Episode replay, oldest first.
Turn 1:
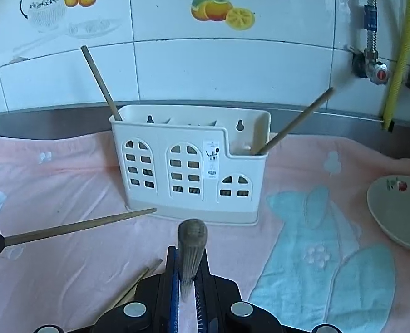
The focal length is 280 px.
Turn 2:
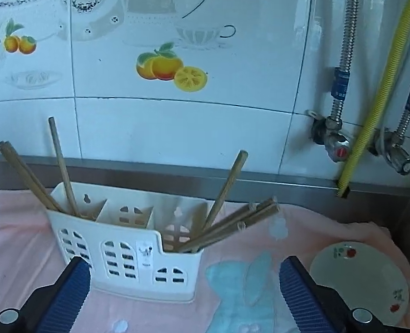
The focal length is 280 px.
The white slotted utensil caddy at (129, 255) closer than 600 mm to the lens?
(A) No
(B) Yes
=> B
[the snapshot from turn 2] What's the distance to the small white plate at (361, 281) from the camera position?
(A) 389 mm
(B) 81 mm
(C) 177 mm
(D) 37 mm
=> A
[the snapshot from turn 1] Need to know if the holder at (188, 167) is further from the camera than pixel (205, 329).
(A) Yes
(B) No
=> A
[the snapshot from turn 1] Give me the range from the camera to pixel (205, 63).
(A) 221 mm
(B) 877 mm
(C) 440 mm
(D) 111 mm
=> C
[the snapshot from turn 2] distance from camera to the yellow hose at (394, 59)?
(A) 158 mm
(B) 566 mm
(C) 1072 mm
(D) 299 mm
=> D
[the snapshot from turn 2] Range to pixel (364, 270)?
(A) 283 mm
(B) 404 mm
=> B
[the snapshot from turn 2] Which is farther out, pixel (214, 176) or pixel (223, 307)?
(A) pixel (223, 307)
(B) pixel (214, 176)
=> B
